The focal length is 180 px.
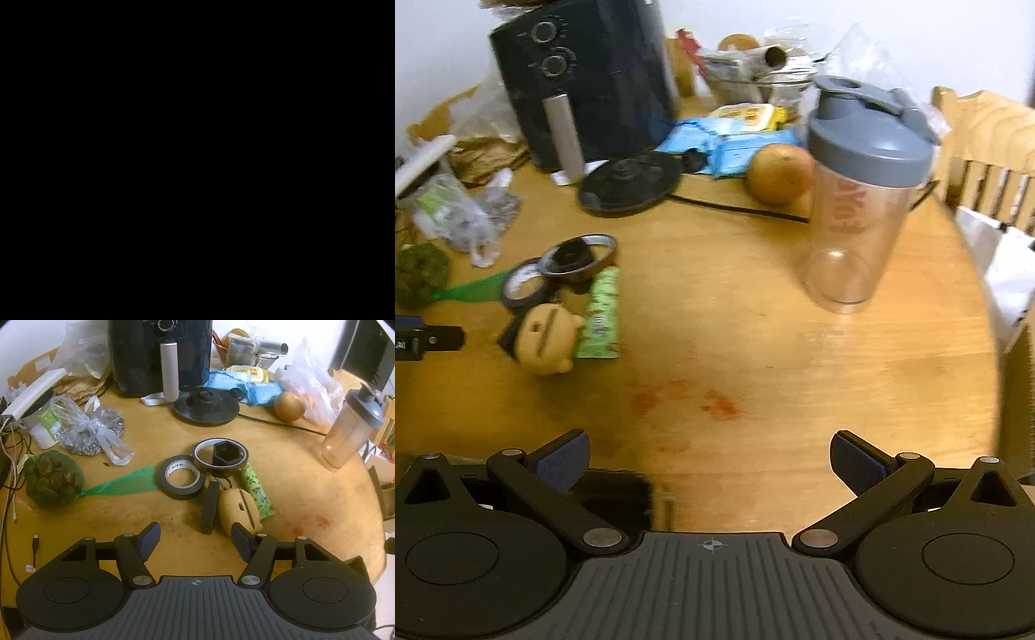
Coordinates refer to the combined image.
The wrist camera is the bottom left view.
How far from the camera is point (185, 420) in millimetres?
341

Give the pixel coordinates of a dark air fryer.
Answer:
(160,354)

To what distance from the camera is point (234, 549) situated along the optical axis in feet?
0.732

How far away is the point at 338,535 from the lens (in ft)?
0.780

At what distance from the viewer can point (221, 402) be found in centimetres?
35.2

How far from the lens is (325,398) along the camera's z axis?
11.87 inches

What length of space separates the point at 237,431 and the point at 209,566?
0.247 meters

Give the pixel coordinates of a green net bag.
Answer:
(53, 480)

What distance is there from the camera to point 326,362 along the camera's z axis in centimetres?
61.8

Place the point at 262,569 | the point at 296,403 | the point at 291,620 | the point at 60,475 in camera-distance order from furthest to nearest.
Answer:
the point at 296,403
the point at 60,475
the point at 262,569
the point at 291,620

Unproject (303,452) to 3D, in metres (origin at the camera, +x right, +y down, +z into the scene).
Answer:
(0.215, -0.068, 0.322)

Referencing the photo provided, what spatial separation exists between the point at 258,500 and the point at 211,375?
1.117 ft

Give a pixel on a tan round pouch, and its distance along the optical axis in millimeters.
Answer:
(238, 513), 207 millimeters

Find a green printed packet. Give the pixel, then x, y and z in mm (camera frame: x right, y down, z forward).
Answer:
[256, 490], at (85, 5, 249)

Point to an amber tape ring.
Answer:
[197, 453]

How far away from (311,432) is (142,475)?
0.383 metres

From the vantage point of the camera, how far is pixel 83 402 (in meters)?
0.368

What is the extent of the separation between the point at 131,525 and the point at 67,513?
11.0cm

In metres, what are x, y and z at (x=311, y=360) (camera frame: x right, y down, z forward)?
(0.279, -0.306, 0.299)

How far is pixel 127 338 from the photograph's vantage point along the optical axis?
26.1cm

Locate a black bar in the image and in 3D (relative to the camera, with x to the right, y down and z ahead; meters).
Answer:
(209, 507), at (0.016, 0.026, 0.223)

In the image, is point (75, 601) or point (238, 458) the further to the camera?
point (238, 458)

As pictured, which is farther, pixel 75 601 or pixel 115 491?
pixel 115 491
